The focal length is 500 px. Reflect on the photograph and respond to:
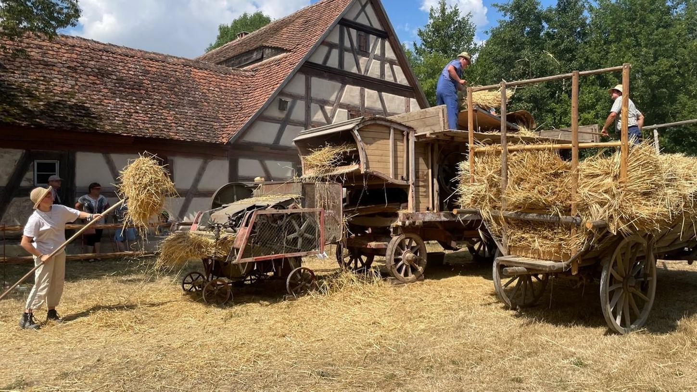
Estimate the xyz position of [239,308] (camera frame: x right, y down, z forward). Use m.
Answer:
(-1.37, 1.41, 6.32)

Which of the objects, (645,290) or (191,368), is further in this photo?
(645,290)

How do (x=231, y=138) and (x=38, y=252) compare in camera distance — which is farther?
(x=231, y=138)

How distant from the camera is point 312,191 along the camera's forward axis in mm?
6988

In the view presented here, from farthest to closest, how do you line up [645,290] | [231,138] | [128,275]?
[231,138] > [128,275] > [645,290]

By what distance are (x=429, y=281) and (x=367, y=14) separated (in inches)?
419

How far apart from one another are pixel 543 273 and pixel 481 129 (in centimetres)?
426

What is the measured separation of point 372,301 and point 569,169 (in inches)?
117

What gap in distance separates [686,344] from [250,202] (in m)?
5.23

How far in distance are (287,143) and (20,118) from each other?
6.36m

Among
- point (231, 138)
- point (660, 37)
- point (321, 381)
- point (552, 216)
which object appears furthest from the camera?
point (660, 37)

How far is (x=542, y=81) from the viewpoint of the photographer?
16.6ft

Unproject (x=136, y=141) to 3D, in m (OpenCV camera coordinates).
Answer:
(-4.83, -1.25, 11.52)

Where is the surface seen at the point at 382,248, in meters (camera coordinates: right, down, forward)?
(0.53, 0.84, 8.00)

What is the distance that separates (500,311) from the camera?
600cm

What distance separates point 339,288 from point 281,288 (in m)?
0.96

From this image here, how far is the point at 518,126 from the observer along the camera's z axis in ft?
27.5

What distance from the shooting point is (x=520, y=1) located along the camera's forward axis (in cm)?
2809

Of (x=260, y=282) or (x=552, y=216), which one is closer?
(x=552, y=216)

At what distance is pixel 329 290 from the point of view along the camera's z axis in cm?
694

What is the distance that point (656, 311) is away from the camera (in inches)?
234

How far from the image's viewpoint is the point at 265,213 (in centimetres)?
622

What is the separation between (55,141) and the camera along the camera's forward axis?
10531 mm
